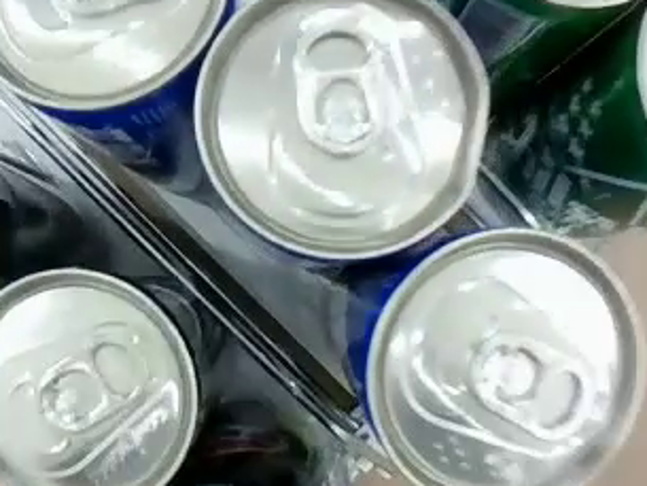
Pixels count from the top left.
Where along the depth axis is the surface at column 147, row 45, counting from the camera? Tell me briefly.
The surface at column 147, row 45 sits about 13.4 cm away.
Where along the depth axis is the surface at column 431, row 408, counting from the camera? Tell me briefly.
The surface at column 431, row 408 sits about 13.1 cm away.
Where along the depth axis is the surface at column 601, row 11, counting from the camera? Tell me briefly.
The surface at column 601, row 11 sits about 13.7 cm away.
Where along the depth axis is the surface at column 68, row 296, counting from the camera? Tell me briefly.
The surface at column 68, row 296 sits about 14.7 cm away.
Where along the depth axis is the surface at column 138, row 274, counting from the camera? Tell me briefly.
The surface at column 138, row 274 sits about 26.9 cm away.
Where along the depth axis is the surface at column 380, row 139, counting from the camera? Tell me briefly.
The surface at column 380, row 139 sits about 13.4 cm away.
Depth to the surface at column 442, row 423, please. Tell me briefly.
The surface at column 442, row 423 sits about 13.1 cm away.
